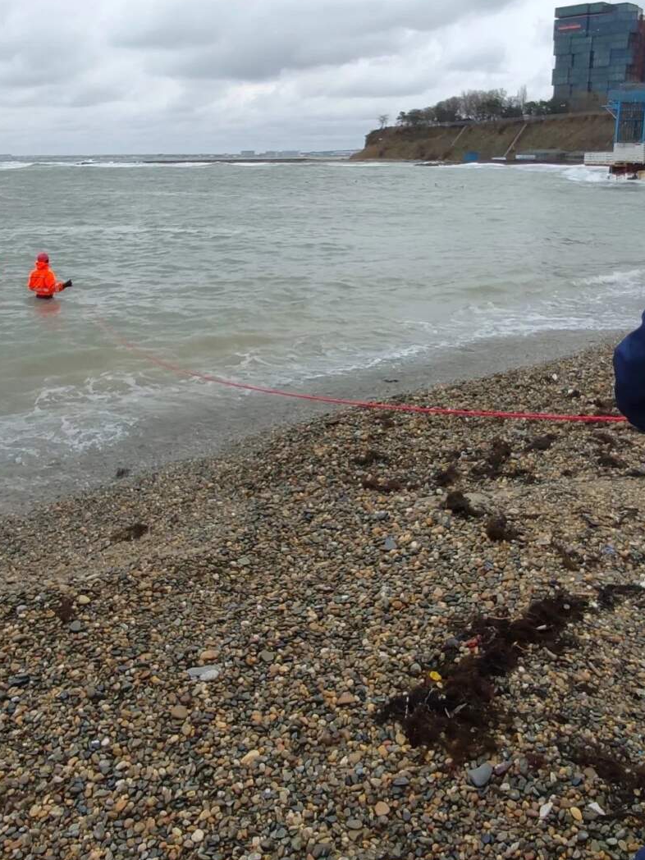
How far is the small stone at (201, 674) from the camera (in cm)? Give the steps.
Endpoints: (187, 675), (219, 672)
True size ~ 17.0 cm
Size in pixels = sqrt((219 - 187)**2 + (675 - 672)**2) = 32 px
Focal length ~ 720 px
Distance from the camera = focal length * true size / size in pixels = 720 * 17.0 / 32 = 382.5 cm
